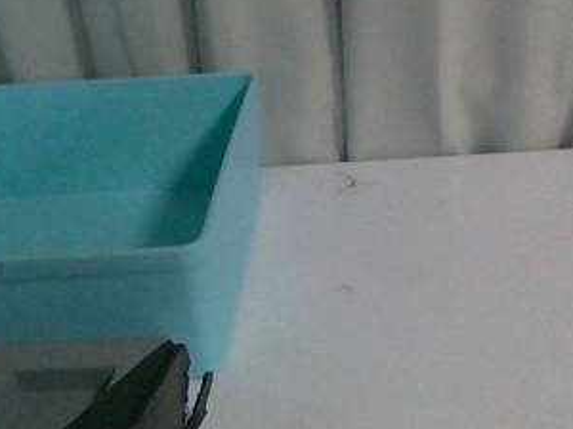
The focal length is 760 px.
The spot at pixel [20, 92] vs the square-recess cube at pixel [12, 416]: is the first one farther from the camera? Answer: yes
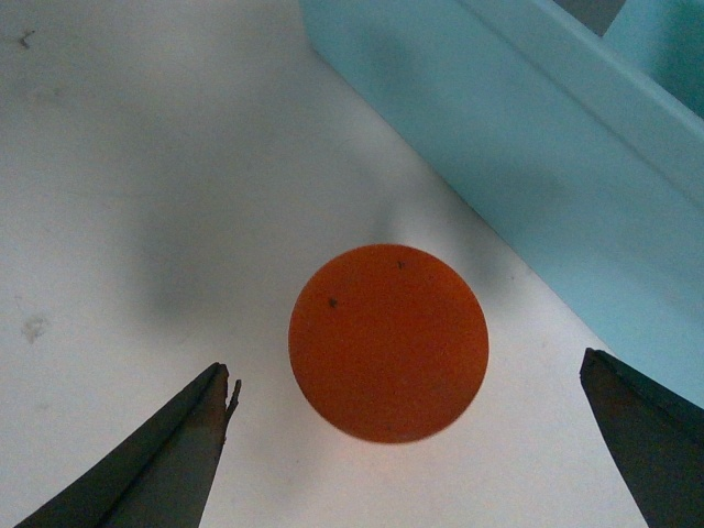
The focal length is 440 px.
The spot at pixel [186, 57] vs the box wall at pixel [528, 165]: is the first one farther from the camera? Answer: yes
